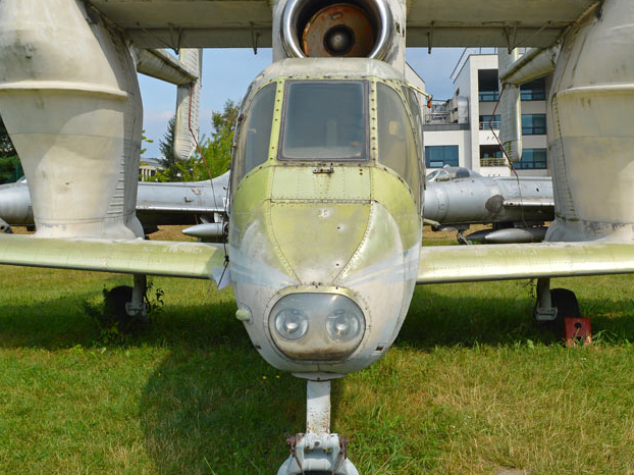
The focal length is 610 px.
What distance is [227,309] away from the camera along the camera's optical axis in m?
9.51

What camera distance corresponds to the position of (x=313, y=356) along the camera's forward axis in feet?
9.16

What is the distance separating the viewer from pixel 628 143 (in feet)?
22.3

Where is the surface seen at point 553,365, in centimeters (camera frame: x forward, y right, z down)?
(585, 228, 123)

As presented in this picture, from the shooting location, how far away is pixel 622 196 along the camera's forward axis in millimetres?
6901

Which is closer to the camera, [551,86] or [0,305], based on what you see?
[551,86]

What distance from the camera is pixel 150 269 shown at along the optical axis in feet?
18.8

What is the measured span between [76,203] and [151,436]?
372 cm

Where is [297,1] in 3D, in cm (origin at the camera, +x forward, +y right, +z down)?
(562, -18, -216)

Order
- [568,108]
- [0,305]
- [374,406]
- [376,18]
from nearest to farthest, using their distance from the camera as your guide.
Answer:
1. [374,406]
2. [376,18]
3. [568,108]
4. [0,305]

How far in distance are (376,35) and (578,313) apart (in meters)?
3.87

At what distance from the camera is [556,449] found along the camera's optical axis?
3999 millimetres

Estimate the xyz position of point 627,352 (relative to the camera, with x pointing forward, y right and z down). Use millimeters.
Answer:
(6320, 3225, 1191)

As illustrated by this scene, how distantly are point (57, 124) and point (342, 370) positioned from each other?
17.6 ft

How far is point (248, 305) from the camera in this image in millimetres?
3058

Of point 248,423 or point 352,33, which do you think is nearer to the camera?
point 248,423

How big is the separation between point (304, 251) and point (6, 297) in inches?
378

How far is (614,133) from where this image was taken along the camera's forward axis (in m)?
6.83

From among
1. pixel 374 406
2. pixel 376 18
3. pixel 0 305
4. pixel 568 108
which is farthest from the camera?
pixel 0 305

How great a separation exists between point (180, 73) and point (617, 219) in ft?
22.0

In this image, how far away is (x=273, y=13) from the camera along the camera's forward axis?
646 centimetres

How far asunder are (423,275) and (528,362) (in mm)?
1675
